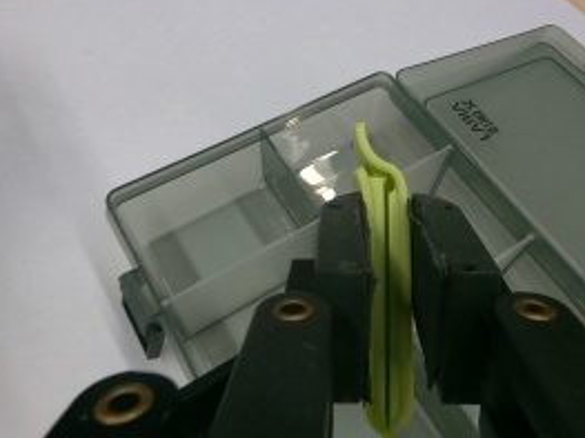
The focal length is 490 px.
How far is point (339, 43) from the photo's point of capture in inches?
11.03

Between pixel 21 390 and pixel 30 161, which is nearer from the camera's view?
pixel 21 390

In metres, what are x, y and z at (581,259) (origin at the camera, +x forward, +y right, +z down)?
(0.208, 0.132, 0.019)

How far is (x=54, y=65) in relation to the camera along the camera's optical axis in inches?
10.69

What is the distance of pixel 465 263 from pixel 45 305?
0.187 meters

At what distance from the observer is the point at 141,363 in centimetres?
19.6

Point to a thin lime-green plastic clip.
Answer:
(383, 274)

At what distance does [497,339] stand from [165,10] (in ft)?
0.943

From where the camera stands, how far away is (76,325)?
0.204 meters

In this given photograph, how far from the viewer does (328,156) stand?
0.240 m

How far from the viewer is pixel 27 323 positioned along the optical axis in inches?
8.04

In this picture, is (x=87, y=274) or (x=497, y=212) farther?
(x=87, y=274)

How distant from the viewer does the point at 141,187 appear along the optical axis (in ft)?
0.617

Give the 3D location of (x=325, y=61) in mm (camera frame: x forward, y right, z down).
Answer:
(273, 20, -90)

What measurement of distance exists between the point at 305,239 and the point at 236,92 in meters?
0.117

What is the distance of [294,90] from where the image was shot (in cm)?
26.3

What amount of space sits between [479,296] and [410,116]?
0.518 feet
